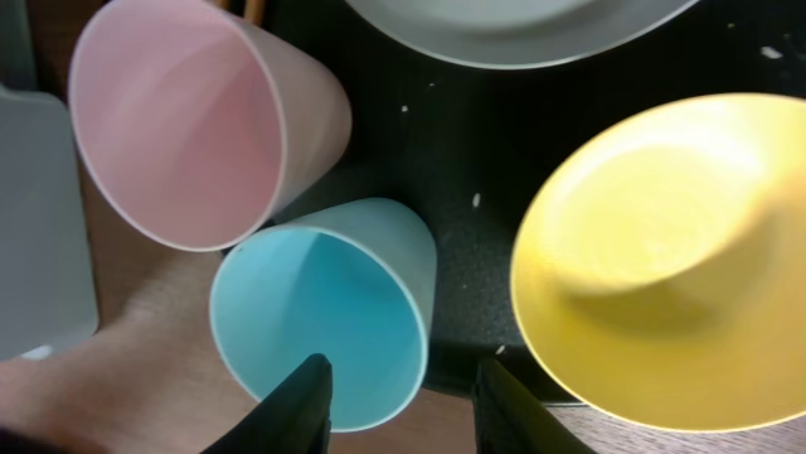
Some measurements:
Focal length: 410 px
(1) How far ahead, along the approach direction, is the yellow bowl @ (659, 283) from the gripper fingers (cm)?
Solution: 8 centimetres
(2) Side offset from my fingertips to the pink cup @ (210, 111) (cm)?
Solution: Left: 8 centimetres
(3) The adjacent light blue cup @ (325, 283) sideways from the fingers: how far (cm)?
Solution: Left: 4 centimetres
(4) How much should the hand move up or down, in its own frame, to line up with the pink cup @ (210, 111) (cm)?
Solution: Up: 4 centimetres
(5) In the camera on the hand, the black tray @ (466, 131) is how much up or down from the gripper center line (cm)?
Solution: Up: 3 centimetres
(6) i need the depth for the pink cup @ (210, 111)
(in cm)
Solution: 17 centimetres
(7) Relative to my gripper, is the black tray @ (466, 131) on the left or the right?
Solution: Right
